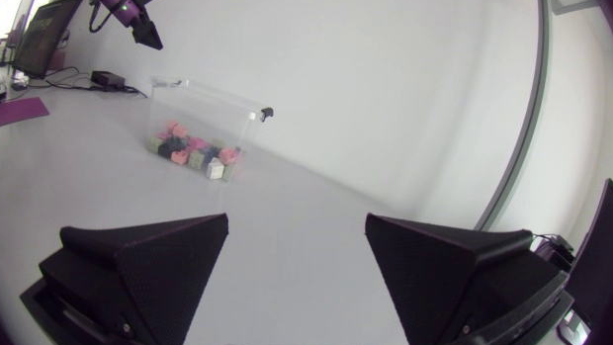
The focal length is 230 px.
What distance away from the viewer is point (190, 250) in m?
0.07

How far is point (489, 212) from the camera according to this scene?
545 mm

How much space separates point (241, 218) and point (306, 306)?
20.2 cm

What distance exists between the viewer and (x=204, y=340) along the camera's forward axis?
0.17m

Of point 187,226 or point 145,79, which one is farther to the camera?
point 145,79

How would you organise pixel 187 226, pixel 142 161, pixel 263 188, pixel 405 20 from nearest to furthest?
pixel 187 226 < pixel 142 161 < pixel 263 188 < pixel 405 20

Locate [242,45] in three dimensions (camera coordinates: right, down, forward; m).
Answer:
(-0.242, -0.481, 0.737)

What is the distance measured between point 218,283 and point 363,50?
77.8 cm

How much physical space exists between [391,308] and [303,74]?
73.5 centimetres

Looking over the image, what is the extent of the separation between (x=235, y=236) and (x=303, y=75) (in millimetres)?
605

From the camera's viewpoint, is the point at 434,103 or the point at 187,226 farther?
the point at 434,103

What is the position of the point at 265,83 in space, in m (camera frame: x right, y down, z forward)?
(-0.149, -0.325, 0.769)

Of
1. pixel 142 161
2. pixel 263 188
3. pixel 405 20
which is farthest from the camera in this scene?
pixel 405 20

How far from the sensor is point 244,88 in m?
0.79

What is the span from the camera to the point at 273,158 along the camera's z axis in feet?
2.56

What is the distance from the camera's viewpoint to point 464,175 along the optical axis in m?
0.74

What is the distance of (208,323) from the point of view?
0.19 metres

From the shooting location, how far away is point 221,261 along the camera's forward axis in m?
0.29

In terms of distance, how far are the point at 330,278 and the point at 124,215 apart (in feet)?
1.14

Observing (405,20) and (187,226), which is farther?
(405,20)

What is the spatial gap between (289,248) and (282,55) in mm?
658

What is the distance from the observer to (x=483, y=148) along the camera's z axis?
27.53 inches

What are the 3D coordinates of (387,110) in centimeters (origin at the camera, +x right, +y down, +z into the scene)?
(28.3, -21.5, 73.2)
